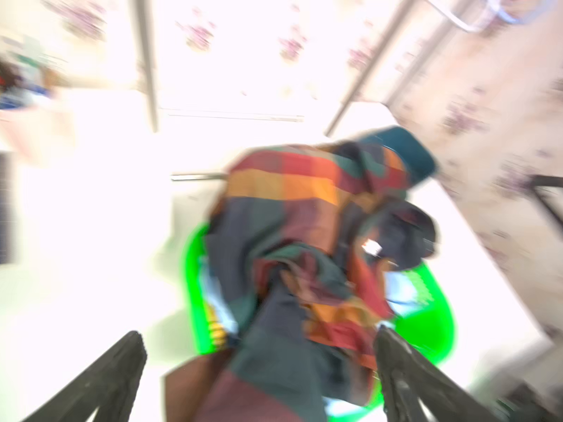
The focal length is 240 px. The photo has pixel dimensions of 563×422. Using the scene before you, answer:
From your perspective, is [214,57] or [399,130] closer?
[214,57]

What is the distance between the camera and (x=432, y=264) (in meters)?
0.56

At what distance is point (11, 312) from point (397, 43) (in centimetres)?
98.1

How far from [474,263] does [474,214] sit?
19.2cm

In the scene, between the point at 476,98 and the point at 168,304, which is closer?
the point at 168,304

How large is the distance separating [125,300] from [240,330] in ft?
0.63

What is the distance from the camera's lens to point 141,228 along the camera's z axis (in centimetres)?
37.5

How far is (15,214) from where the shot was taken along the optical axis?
0.32 metres

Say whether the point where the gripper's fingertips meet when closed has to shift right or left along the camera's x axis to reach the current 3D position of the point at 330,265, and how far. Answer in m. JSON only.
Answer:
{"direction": "right", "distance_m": 0.065}

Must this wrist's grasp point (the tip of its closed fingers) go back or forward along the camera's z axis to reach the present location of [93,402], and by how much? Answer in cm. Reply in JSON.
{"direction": "back", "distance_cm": 3.2}

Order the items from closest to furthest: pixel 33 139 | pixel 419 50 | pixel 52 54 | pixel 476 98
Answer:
pixel 33 139, pixel 52 54, pixel 476 98, pixel 419 50

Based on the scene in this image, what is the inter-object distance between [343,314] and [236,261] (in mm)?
129

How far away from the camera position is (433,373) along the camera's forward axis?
0.07 metres

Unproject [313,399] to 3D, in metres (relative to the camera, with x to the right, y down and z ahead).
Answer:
(0.028, 0.158, 0.217)

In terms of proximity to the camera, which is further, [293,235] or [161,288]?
[161,288]

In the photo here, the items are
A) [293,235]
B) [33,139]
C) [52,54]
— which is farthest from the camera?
[52,54]

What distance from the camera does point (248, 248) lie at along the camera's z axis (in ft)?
0.86

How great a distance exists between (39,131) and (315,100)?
65.4 centimetres

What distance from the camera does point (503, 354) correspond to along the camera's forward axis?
505mm

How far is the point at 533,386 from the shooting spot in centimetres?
49.1

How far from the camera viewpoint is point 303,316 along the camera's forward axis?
0.878 ft

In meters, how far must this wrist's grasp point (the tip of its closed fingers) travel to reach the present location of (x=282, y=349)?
0.17

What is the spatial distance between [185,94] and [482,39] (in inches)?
30.61

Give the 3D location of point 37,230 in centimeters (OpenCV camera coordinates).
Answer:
(-36.2, 2.8, 32.0)

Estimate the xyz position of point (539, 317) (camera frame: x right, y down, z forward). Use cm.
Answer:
(62.5, 24.2, 63.7)

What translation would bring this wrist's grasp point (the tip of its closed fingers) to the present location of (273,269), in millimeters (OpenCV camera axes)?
(-2, 13, 175)

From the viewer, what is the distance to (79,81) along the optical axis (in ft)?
1.48
